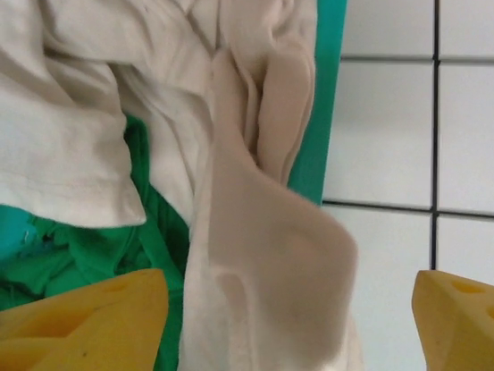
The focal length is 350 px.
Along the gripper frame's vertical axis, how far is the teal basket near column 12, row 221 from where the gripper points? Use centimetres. The up/down offset of the teal basket near column 12, row 221 from the tool axis, in the gripper frame, is 6.9 cm down.
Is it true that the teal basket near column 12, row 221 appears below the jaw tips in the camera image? No.
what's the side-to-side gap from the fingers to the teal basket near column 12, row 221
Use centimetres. Roughly 18.3 cm to the left for the teal basket near column 12, row 221.
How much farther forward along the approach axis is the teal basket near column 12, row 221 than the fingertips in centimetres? Roughly 12.0 cm ahead of the tips.
